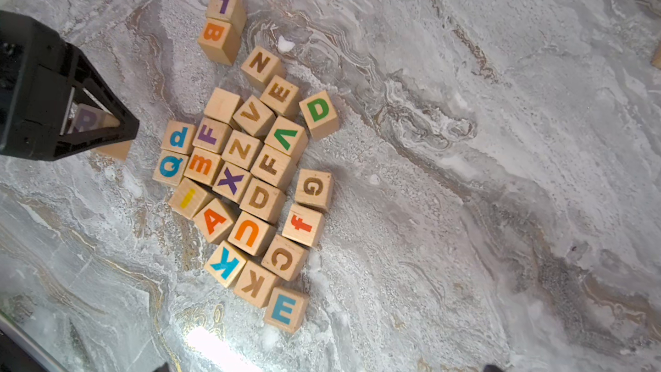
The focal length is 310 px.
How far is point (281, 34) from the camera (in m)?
0.35
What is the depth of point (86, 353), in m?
0.31
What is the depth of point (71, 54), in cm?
17.4
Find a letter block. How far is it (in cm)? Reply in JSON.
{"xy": [289, 302], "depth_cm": 26.6}
